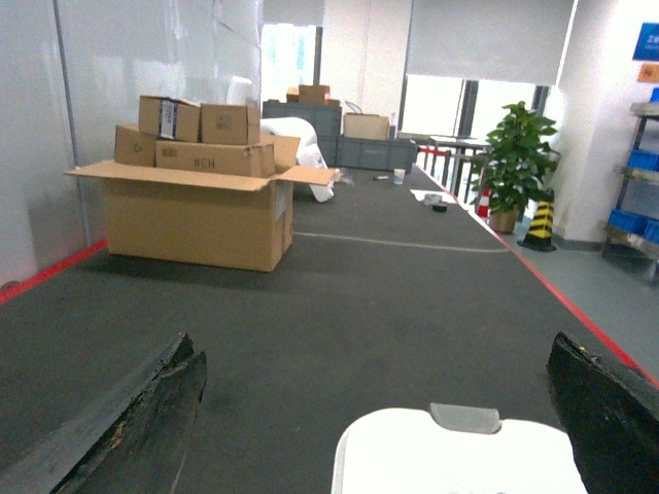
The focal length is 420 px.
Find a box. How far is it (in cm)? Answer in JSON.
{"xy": [228, 124], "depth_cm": 104.0}
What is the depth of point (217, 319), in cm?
85.4
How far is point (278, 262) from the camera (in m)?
1.173
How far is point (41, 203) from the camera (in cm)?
99.7
